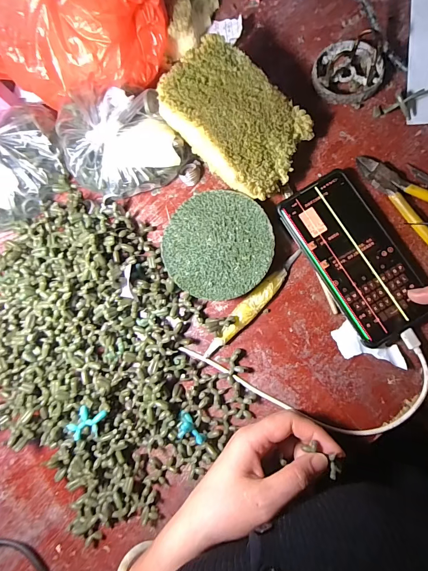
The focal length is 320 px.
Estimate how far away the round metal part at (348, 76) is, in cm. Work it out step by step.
Edge pixels: (311, 72), (384, 72)
Physical span parallel to the image plane ≈ 7.6 cm
Span in pixels = 384 - 311 = 73 px
Depth = focal length · physical span / span in pixels = 320 · 7.6 / 73 = 33.3 cm
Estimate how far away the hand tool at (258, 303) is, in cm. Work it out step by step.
Edge pixels: (300, 254), (206, 349)
Physical span parallel to the image plane ≈ 13.4 cm
Span in pixels = √((300 - 206)² + (349 - 254)²) = 134 px
Depth = focal length · physical span / span in pixels = 320 · 13.4 / 134 = 32.0 cm
